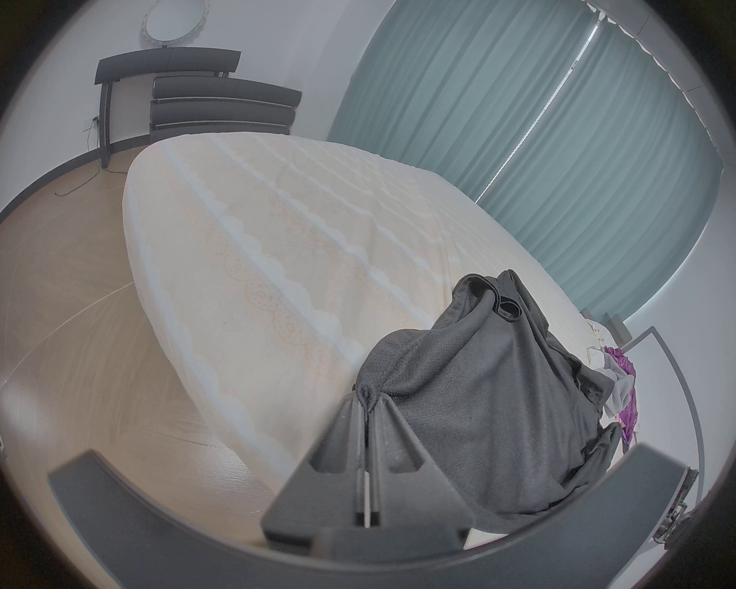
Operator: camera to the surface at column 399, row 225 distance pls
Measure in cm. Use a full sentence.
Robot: From the viewpoint of this photo, the surface at column 399, row 225 is 26.8cm away.
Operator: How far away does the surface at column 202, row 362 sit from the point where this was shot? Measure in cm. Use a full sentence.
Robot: The surface at column 202, row 362 has a depth from the camera of 8.5cm.
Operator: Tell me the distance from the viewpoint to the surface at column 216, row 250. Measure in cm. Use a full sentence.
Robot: The distance from the camera to the surface at column 216, row 250 is 12.3cm.
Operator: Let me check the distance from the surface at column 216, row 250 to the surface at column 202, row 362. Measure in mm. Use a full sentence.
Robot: distance from the surface at column 216, row 250 to the surface at column 202, row 362 is roughly 82mm
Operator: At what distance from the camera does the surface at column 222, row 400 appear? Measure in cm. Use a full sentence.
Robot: The surface at column 222, row 400 appears at a camera distance of 8.1cm.
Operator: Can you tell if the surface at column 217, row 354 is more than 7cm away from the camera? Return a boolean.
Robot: True
